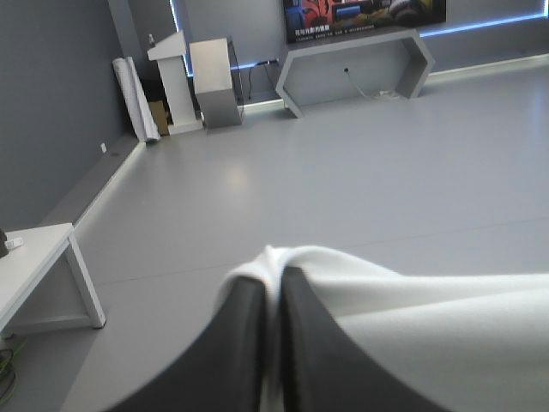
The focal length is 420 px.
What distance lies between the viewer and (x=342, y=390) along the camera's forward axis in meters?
0.063

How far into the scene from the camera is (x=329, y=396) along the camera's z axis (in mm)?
62

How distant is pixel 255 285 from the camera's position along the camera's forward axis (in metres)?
0.103

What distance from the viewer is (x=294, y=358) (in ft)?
0.248

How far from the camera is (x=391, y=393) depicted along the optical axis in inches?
2.45

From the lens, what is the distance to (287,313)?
91 millimetres

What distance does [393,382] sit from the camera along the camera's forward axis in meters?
0.066

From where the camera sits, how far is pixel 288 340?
0.089 meters
